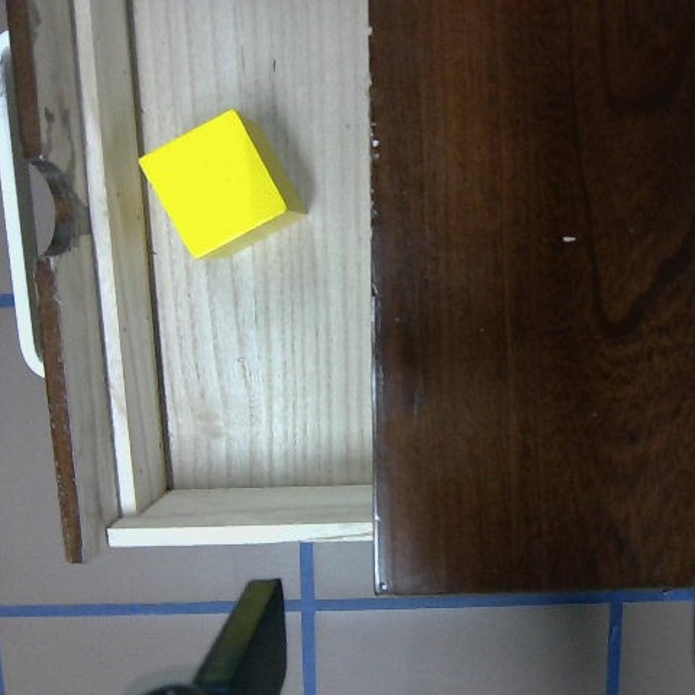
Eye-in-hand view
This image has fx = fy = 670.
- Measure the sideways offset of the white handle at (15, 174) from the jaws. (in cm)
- left: 21.0 centimetres
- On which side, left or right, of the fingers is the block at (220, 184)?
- left
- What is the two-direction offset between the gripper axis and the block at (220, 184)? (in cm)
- left: 10.7 centimetres, up: 11.5 centimetres
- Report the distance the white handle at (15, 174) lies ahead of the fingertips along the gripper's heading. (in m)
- around 0.167 metres
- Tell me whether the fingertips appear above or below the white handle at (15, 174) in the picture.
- below
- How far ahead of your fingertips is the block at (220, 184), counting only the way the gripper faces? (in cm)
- around 15.1 centimetres
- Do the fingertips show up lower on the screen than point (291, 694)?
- no
